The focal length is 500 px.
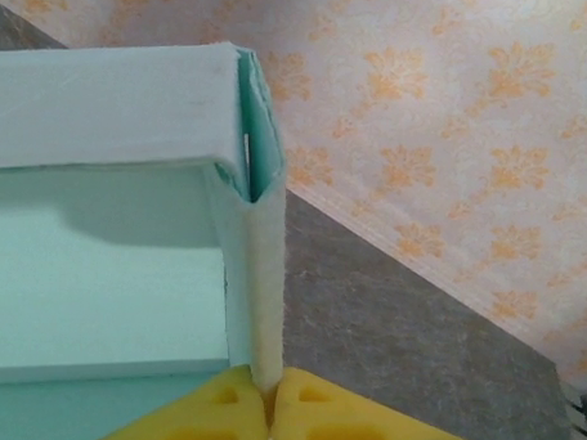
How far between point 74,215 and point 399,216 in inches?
16.28

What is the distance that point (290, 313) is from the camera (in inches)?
16.66

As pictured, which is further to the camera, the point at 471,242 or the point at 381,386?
the point at 471,242

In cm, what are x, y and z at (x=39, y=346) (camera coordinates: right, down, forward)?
(-8.6, 4.3, 16.7)

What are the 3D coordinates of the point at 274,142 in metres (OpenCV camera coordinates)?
(-0.003, -0.012, 0.079)

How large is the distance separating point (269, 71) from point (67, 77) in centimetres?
36.3

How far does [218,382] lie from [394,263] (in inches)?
18.78

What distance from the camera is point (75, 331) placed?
164 mm

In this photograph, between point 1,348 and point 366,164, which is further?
point 366,164

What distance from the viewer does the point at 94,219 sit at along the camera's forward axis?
0.446 feet

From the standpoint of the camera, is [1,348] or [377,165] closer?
[1,348]

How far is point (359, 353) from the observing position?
0.445 meters

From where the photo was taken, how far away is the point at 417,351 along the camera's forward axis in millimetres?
490

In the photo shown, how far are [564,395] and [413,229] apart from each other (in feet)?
0.922

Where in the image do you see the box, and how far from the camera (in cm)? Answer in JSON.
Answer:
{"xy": [46, 107], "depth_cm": 7.3}

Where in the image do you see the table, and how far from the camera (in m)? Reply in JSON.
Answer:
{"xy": [394, 326], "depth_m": 0.491}

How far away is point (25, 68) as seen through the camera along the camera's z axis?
0.081m

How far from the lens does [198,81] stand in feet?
0.265

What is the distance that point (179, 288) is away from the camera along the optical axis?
0.514ft
